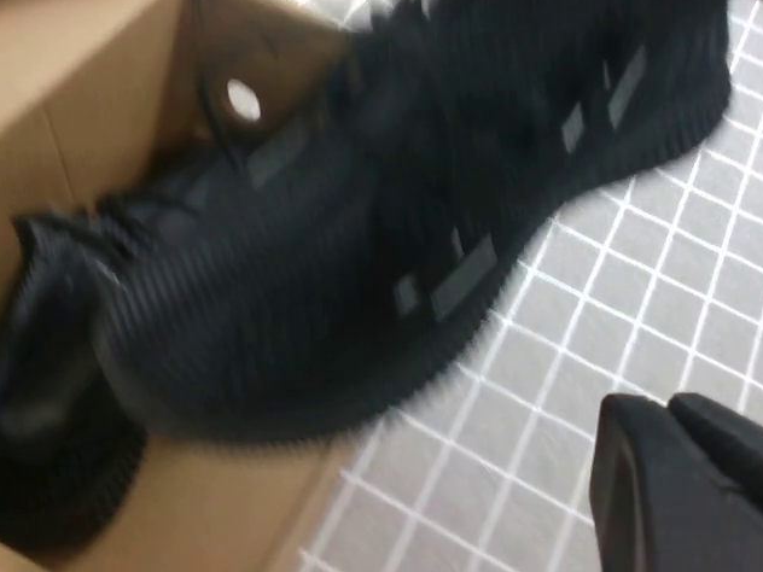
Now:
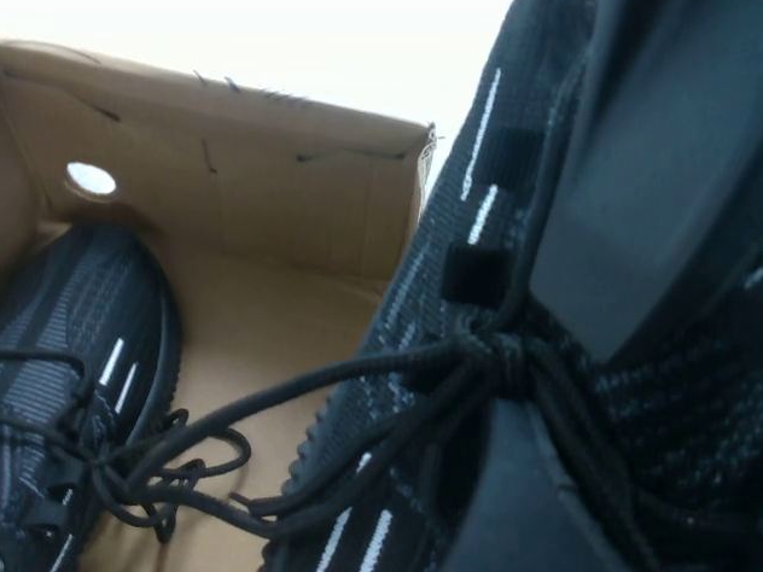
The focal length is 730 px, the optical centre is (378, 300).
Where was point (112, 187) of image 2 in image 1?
[257, 115]
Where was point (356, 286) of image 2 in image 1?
hidden
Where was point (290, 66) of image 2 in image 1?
hidden
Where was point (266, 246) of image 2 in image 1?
hidden
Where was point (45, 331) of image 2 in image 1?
[193, 194]
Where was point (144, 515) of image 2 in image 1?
on the gripper
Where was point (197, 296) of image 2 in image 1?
hidden
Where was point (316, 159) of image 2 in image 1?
hidden
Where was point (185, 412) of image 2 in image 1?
hidden
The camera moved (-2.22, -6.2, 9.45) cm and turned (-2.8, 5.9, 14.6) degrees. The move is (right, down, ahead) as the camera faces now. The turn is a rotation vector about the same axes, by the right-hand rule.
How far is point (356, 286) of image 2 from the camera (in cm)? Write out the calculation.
Same point in image 1: hidden, so can't triangulate
Depth by eye ≈ 40.9 cm
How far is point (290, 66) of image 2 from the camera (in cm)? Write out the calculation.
Same point in image 1: hidden, so can't triangulate
Depth by eye ≈ 50.2 cm
